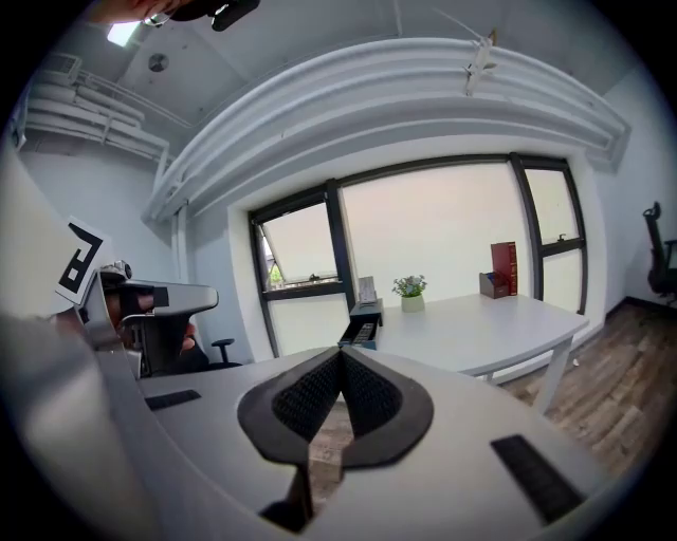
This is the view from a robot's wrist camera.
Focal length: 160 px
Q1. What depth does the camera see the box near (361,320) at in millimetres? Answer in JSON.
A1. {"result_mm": 690}

